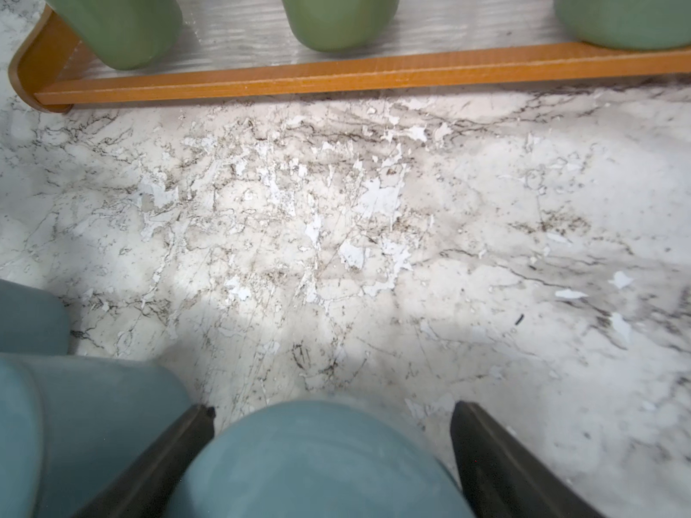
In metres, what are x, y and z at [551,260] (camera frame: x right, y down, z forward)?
(0.097, 0.001, 0.145)

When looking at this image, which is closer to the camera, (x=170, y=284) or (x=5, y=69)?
(x=170, y=284)

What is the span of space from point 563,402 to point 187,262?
19.9cm

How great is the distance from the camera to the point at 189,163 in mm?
198

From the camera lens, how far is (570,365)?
130 millimetres

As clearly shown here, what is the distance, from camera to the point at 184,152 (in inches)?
7.96

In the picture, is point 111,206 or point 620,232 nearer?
point 620,232

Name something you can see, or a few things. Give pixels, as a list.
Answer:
- pale blue canister (312, 462)

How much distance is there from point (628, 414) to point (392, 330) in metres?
0.094

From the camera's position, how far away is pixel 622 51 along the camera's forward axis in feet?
0.484

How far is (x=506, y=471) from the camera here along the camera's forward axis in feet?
0.232

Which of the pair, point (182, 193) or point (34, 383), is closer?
point (34, 383)

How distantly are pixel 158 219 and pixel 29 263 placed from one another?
0.338 ft

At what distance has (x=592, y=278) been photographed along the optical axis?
14.0 centimetres

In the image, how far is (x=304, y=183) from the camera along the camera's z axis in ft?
0.587

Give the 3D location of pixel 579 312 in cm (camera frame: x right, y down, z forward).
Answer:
(10.3, 2.2, 13.6)

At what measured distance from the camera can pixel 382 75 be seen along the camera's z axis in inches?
6.55

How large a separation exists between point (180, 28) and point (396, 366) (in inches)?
10.92
